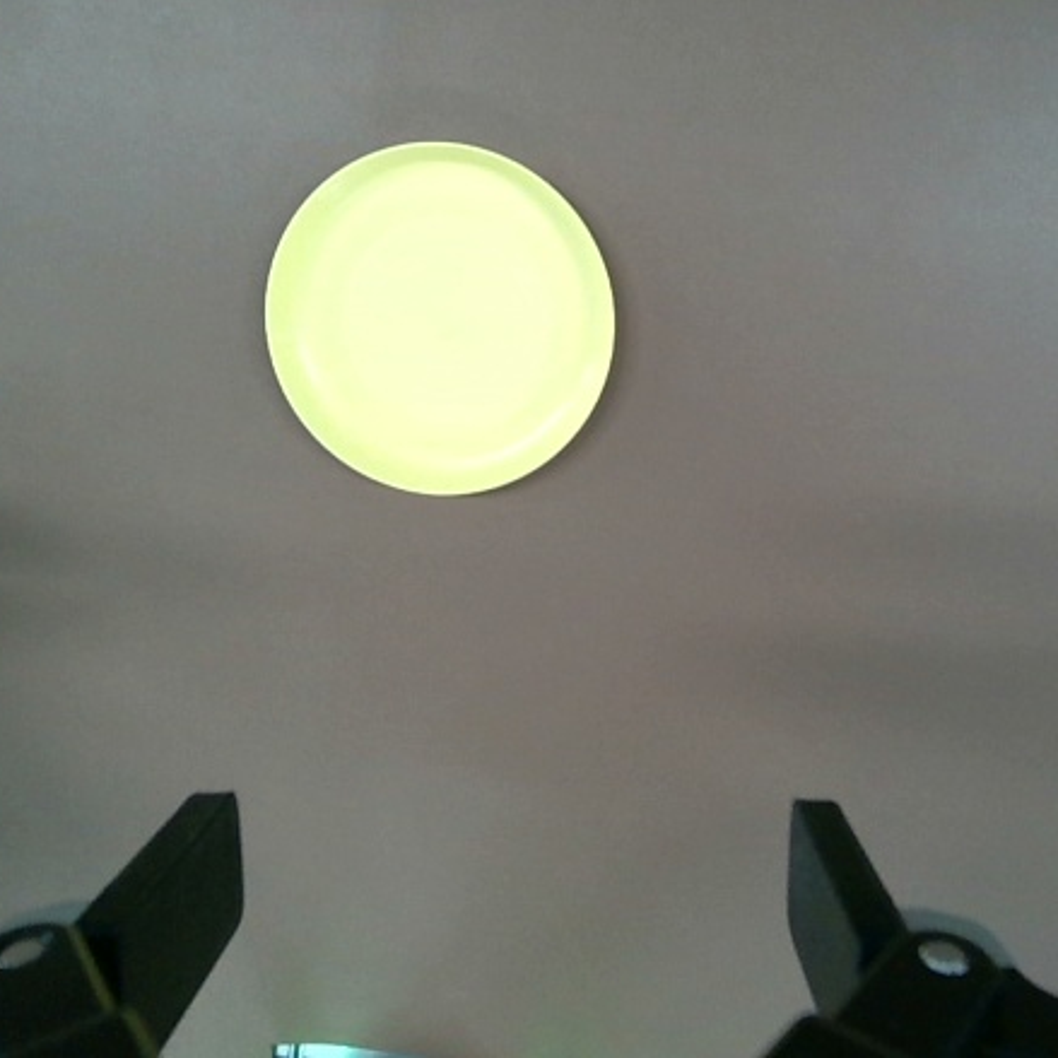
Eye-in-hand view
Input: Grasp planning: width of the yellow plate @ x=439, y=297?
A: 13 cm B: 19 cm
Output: B
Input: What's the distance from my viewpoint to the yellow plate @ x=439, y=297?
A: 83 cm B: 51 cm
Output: B
